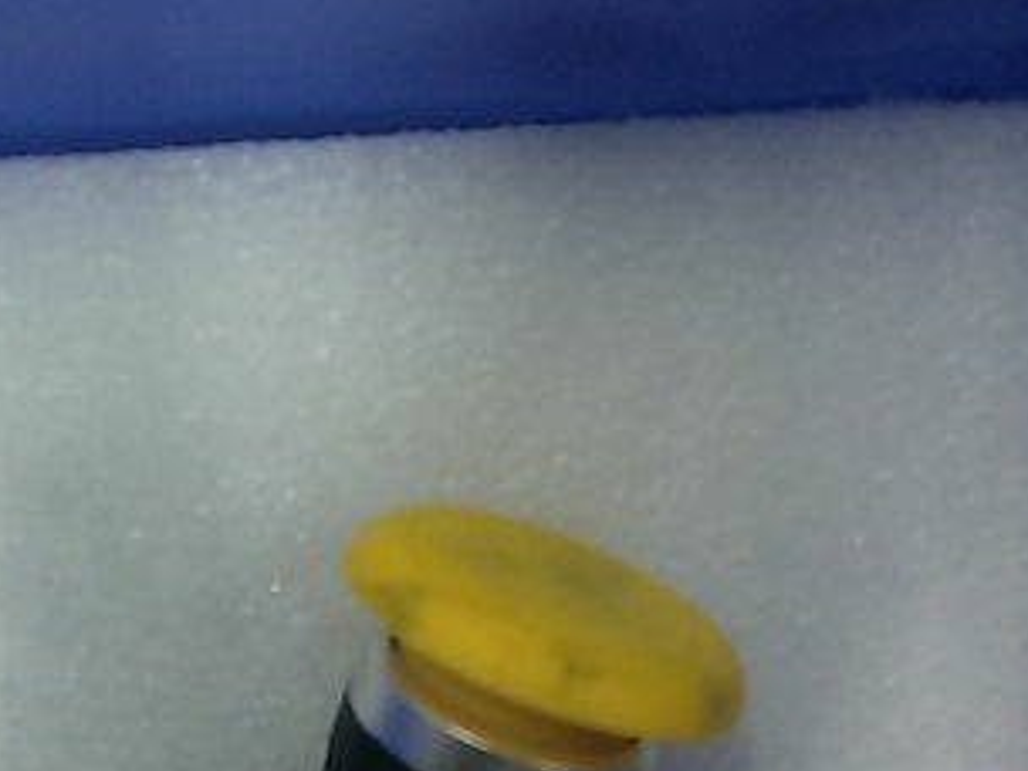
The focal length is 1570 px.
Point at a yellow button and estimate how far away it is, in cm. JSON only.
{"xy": [519, 610], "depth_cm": 13.4}
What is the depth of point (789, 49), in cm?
15.2
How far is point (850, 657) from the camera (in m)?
0.166
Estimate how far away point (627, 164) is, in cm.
16.2
